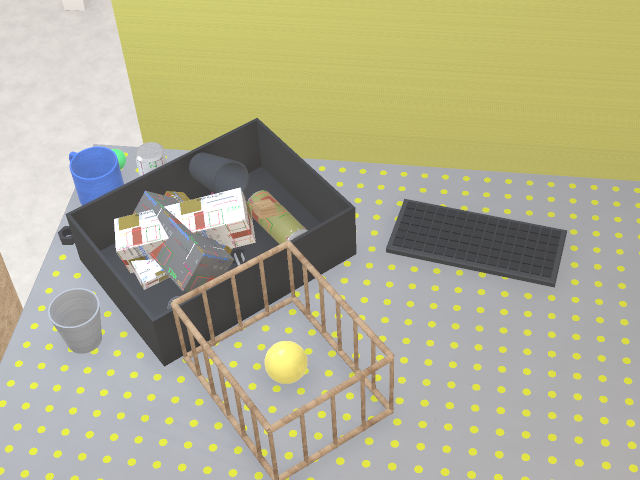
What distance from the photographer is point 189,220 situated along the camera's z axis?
1.75 metres

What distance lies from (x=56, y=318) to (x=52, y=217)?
1548mm

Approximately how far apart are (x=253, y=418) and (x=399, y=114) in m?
0.98

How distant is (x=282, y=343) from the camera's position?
1.67m

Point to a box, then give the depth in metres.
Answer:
[196, 215], 1.751 metres

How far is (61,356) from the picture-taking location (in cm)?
174.8

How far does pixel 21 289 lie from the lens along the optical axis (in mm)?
3022

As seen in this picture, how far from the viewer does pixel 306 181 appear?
1.89 meters

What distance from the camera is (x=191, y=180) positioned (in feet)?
6.36

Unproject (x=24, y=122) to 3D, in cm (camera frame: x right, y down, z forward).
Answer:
(-99.6, -39.6, 352.4)

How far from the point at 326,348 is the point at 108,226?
0.46 meters

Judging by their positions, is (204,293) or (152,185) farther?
(152,185)

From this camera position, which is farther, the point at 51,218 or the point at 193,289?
the point at 51,218

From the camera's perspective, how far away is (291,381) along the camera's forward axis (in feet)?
5.45

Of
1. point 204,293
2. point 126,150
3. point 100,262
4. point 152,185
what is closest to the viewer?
point 204,293

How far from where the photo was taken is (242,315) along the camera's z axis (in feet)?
5.82

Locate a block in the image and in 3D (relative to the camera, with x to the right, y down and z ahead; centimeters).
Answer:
[264,208], at (-9.8, -5.6, 184.5)

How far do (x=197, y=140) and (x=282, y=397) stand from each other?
929 mm

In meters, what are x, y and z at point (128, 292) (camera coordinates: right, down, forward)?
(-0.308, 0.084, 1.682)
